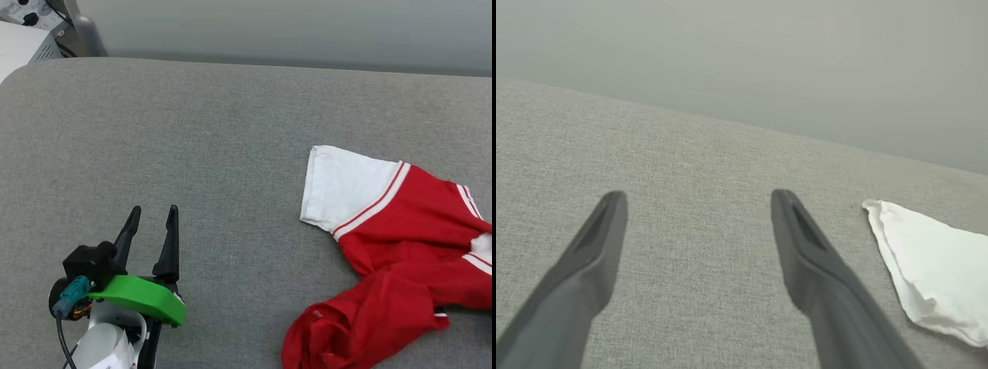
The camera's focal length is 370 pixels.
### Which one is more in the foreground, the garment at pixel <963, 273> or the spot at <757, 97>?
garment at pixel <963, 273>

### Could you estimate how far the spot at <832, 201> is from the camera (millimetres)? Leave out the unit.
330

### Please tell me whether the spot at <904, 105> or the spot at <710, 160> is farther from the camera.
spot at <904, 105>

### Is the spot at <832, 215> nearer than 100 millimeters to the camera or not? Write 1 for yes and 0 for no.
0

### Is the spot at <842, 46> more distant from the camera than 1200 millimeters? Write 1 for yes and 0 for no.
0

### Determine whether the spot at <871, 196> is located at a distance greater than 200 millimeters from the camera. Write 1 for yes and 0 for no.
1

